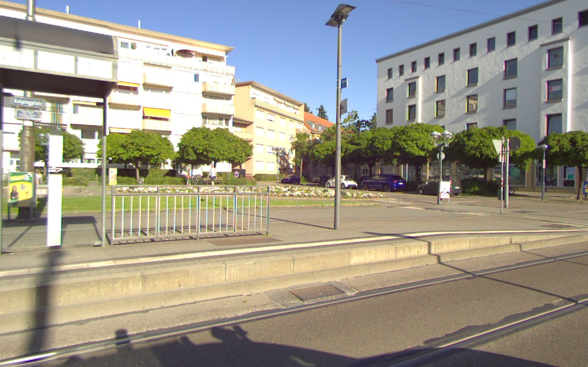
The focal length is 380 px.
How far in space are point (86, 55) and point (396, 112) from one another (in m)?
51.9

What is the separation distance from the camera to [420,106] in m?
49.6

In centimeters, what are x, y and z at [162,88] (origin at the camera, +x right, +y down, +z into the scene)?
(-1707, -1195, 4876)

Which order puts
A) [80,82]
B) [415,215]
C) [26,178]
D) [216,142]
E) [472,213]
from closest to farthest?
1. [80,82]
2. [26,178]
3. [415,215]
4. [472,213]
5. [216,142]

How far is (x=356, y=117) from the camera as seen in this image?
62546 mm

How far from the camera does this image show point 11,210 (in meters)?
11.2

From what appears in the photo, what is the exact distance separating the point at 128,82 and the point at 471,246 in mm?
46976

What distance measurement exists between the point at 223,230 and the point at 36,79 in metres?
3.82

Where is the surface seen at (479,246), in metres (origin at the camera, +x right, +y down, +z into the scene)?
(3.53, 1.16, 7.39)

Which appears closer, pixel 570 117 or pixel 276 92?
pixel 570 117

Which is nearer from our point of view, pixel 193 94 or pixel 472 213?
pixel 472 213

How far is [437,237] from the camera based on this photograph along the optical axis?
703cm

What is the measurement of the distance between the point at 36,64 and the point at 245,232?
4.28 meters

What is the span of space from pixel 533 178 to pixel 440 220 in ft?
111

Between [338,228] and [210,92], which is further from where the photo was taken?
[210,92]

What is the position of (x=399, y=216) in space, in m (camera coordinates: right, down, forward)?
(3.23, 0.97, 11.79)

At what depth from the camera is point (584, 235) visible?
961 centimetres

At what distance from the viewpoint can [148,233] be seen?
7.21 metres

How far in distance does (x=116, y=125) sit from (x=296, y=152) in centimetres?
3310

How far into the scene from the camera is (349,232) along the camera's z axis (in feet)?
24.2

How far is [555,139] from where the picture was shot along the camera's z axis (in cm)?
2665

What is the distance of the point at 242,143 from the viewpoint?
3766 cm

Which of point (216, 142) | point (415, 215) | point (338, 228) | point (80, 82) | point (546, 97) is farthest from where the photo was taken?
point (546, 97)
